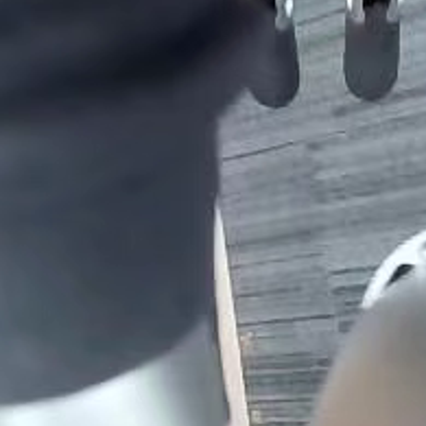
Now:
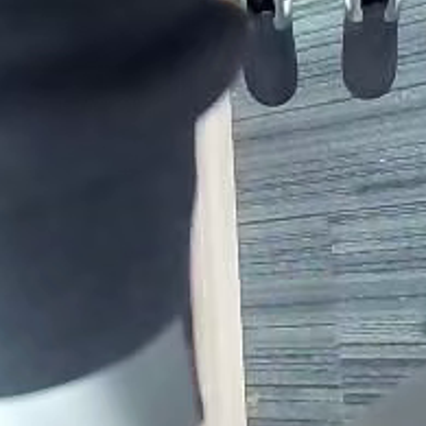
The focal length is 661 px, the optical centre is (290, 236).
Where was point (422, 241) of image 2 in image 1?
[405, 158]
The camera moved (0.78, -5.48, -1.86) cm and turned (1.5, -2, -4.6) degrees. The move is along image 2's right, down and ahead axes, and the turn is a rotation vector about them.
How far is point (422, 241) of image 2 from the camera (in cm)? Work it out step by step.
In image 1: (405, 158)
Lens distortion: small
With the camera's turn undone = (405, 158) rotated by (-1.5, 2, 4.6) degrees = (434, 185)
Shift in y = 185 - 241 = -56 px
Pixels from centre = 185 - 236 = -51 px
Depth = (focal length * move down - pixels from centre * move ahead) / shift = (661 * (-5.48) - (-51) * (-1.86)) / (-56) = (-3622.28 - 94.86) / (-56) = -3717.14 / (-56) = 66.4 cm
